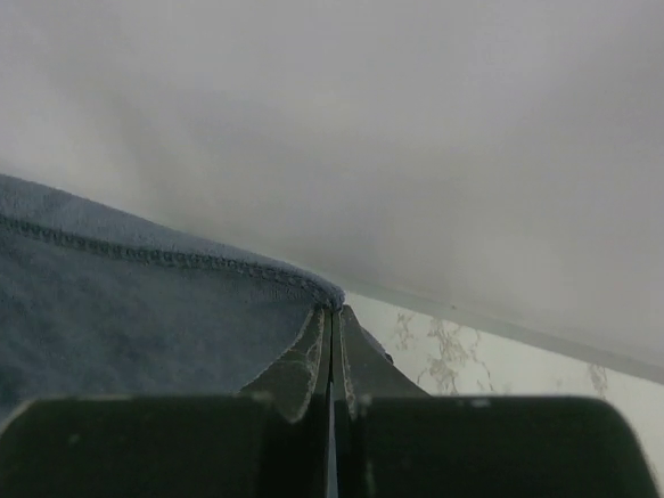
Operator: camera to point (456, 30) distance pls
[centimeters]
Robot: Point (456, 30) is at a depth of 25.6 centimetres.
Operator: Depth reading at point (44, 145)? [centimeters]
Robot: Point (44, 145) appears at a camera distance of 50.1 centimetres.
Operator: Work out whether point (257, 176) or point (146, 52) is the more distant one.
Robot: Of point (257, 176) and point (146, 52), the more distant from the viewpoint is point (257, 176).
